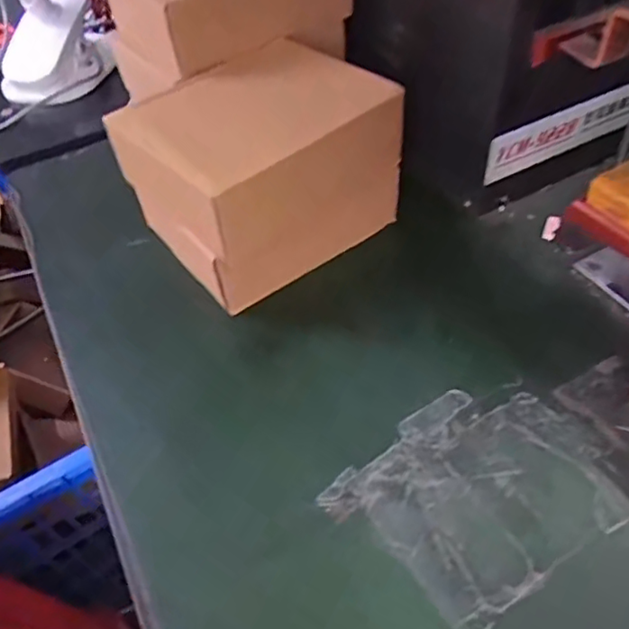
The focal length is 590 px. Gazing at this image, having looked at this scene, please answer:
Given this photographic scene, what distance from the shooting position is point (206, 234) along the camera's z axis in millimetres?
380

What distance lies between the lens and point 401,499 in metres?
0.324

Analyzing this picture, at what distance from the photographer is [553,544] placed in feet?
0.987

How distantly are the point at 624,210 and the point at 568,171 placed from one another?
6.89 inches

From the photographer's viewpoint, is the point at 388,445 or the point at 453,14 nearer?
the point at 388,445

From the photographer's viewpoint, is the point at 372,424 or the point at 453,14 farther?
the point at 453,14

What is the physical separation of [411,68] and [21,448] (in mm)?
665

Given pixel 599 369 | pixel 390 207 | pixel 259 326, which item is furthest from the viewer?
pixel 390 207

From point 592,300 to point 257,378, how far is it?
23.5cm

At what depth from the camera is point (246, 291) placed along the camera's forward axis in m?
0.411

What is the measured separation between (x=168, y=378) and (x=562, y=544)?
252 millimetres

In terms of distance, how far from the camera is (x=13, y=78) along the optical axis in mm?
651

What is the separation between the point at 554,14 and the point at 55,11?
524 mm

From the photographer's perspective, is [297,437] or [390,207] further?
[390,207]

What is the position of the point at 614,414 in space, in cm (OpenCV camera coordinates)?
(18.0, 6.0, 35.4)

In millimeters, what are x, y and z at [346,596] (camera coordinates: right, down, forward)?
(16, 141, 295)

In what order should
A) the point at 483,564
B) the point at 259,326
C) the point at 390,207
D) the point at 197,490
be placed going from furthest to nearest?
the point at 390,207, the point at 259,326, the point at 197,490, the point at 483,564

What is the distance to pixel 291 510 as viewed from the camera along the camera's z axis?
32.5 centimetres

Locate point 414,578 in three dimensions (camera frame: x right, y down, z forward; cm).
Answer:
(5.0, 13.3, 29.6)

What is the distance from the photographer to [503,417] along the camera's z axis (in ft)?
1.157

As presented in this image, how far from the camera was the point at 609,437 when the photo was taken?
1.117 feet

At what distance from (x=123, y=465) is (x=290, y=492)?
10.0cm

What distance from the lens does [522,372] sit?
37.2 cm
